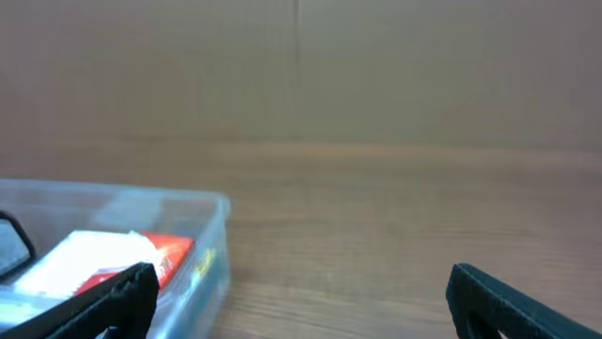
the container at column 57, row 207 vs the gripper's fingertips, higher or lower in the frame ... Higher.
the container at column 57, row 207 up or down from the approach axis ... Down.
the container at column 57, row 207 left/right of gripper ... Left.
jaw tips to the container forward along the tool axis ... 9.1 inches.
